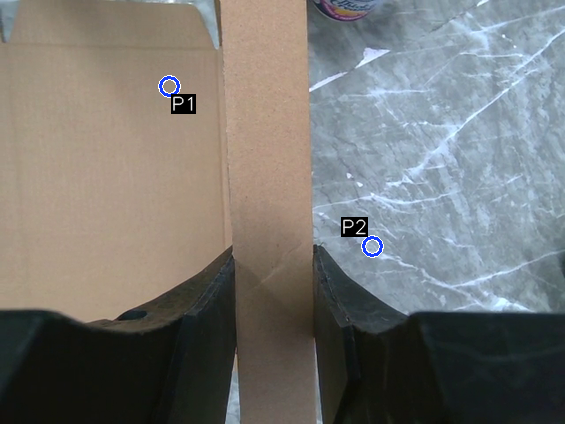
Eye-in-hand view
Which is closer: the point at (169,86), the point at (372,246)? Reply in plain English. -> That would be the point at (169,86).
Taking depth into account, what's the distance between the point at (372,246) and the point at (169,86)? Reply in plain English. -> The distance is about 18.9cm.
